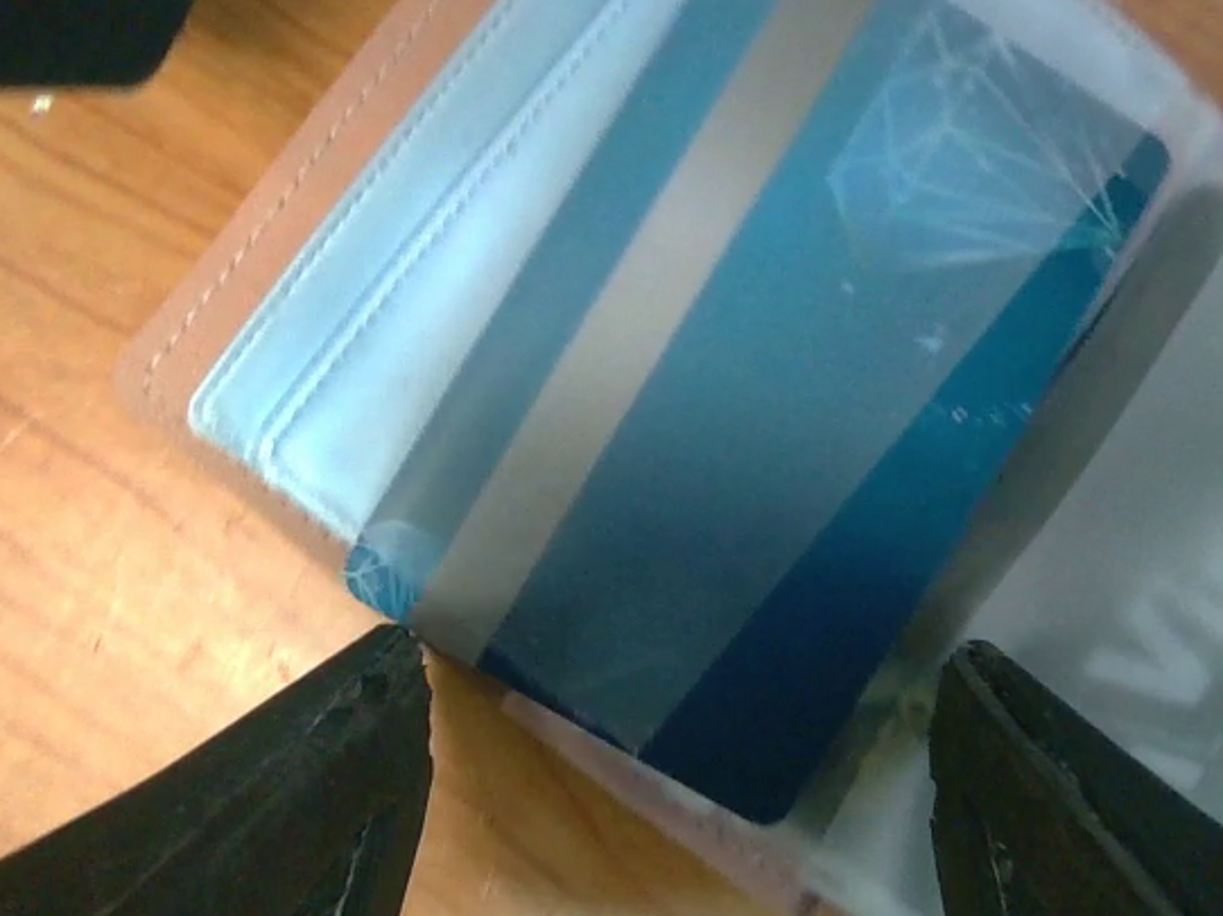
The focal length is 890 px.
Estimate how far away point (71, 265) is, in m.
0.104
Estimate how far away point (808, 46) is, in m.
0.092
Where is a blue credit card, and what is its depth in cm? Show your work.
Position in the image: (731, 419)
Endpoints: (555, 709), (974, 22)
Size in pixels = √((974 - 555)² + (709 - 22)²) = 805 px
Real size ≈ 8.4 cm
Depth = focal length · real size / size in pixels = 890 · 8.4 / 805 = 9.3 cm
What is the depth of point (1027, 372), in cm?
9.2
